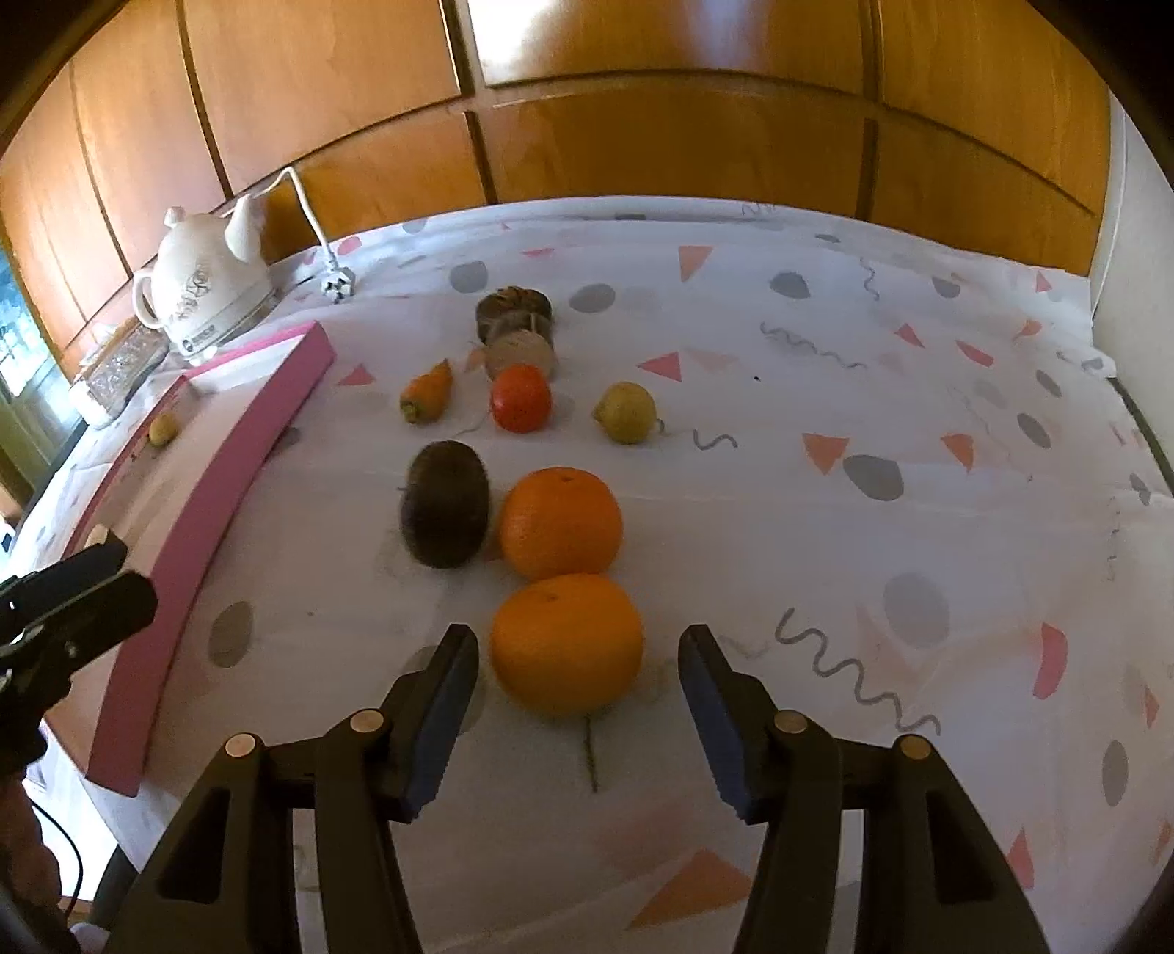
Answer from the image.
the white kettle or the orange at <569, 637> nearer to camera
orange
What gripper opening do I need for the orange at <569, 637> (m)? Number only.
0.039
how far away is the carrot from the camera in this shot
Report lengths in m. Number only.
0.202
